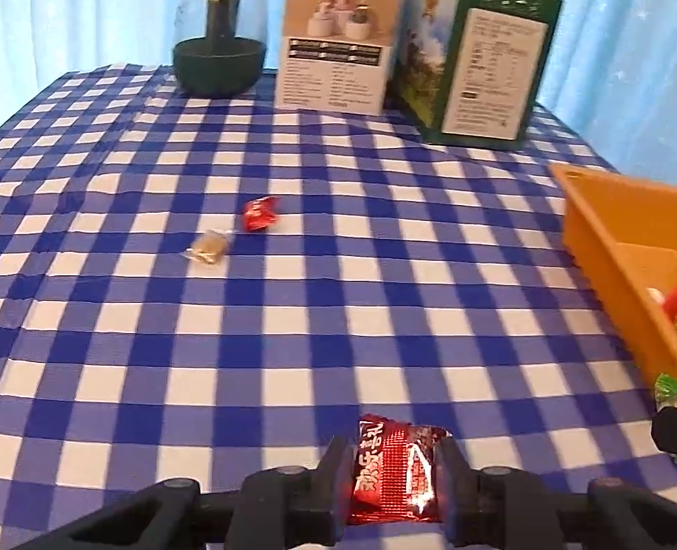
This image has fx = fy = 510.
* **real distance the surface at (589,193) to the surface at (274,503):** 43.9 cm
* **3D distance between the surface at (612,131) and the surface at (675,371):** 74.1 cm
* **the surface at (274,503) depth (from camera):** 8.3 cm
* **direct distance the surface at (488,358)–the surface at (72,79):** 71.1 cm
